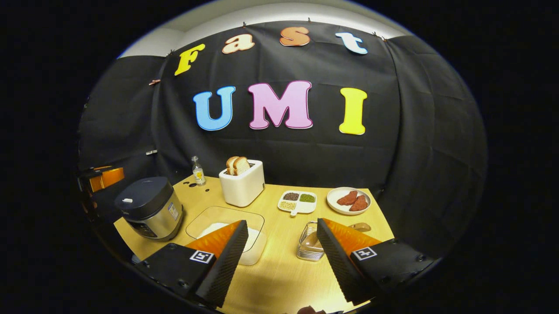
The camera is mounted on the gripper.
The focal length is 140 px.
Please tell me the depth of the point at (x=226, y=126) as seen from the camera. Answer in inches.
30.9 inches.
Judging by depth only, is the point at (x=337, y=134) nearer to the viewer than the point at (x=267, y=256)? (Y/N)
N.
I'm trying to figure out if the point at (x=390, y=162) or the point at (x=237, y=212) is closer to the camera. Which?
The point at (x=237, y=212).
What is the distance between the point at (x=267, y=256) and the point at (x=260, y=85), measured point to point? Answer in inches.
34.7 inches.
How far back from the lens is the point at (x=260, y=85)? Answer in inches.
27.1 inches.
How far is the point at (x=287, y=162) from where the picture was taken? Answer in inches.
32.0 inches.
